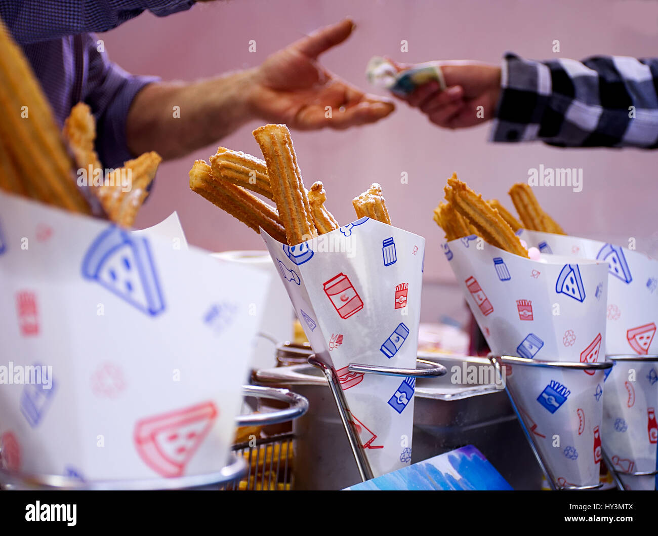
Calculate the distance from the white paper cone at pixel [363, 322] to the golden fried churro at pixel [286, 182]. Reply in plain English. Answer: The actual distance between the white paper cone at pixel [363, 322] and the golden fried churro at pixel [286, 182] is close to 121 millimeters.
What distance is the white paper cone at pixel [363, 322] from the camera at? Reply in plain English. Answer: Seen from the camera, the white paper cone at pixel [363, 322] lies at a depth of 626 millimeters.
How much distance lies between the point at [28, 417] and the point at [536, 356], point to point? Reply in plain English. Answer: From the point at [28, 417] to the point at [536, 356] it is 432 millimeters.
How far back from the lens is the golden fried churro at pixel [286, 182]? Reply in plain English. Answer: The distance from the camera to the golden fried churro at pixel [286, 182] comes out to 611 millimeters.
distance camera the point at [28, 417]
Reply in plain English. Answer: The camera depth at the point at [28, 417] is 446 millimeters.
What distance is the point at [389, 303] from the camera at? Reply in plain English. Answer: The point at [389, 303] appears at a camera distance of 635 millimeters.
is the point at [536, 356] nearer to camera compared to the point at [87, 381]
True or false? Answer: False.
